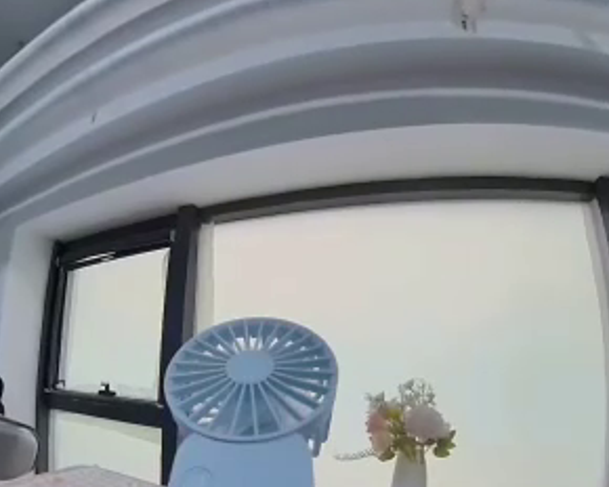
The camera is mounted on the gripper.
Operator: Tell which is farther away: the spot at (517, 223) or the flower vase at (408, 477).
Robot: The spot at (517, 223)
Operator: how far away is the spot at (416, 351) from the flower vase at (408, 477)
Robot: 581 millimeters
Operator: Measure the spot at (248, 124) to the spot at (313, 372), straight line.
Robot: 1138 millimeters
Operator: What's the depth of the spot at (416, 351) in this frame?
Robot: 1045 millimeters
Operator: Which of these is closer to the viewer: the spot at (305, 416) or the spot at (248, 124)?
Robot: The spot at (305, 416)
